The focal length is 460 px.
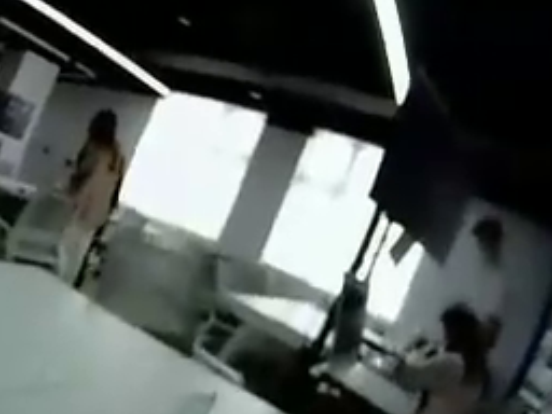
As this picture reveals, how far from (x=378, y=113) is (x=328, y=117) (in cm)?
98.0

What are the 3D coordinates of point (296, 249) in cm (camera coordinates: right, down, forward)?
(23.9, 47.8, 526.5)

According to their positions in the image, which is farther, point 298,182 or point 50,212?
point 298,182

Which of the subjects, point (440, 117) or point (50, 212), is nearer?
point (440, 117)

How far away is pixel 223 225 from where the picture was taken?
5531mm

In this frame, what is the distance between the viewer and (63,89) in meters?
6.495

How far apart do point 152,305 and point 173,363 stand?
2.399 feet

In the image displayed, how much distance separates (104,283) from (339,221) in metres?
3.897

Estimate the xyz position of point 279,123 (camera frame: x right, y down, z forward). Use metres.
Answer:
(0.066, -1.035, 5.706)

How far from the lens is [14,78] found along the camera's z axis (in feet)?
17.892

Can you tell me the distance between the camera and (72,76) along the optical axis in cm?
638.2

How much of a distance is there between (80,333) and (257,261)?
174.84 inches

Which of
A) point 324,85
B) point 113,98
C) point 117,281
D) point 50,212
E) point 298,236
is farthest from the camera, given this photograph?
point 113,98

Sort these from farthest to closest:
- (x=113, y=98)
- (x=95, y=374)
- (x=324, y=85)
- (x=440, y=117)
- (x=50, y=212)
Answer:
(x=113, y=98) > (x=324, y=85) > (x=50, y=212) > (x=440, y=117) > (x=95, y=374)

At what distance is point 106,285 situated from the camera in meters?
1.597

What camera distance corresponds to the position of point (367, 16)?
10.855ft

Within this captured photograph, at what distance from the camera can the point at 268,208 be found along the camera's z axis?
5.478 meters

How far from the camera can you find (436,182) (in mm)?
1213

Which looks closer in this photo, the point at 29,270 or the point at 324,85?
the point at 29,270

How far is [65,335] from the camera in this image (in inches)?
32.85

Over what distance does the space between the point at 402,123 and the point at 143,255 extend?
1128 millimetres

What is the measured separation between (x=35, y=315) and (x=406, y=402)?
37.90 inches

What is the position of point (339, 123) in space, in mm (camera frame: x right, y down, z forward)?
(791, -994, 5444)
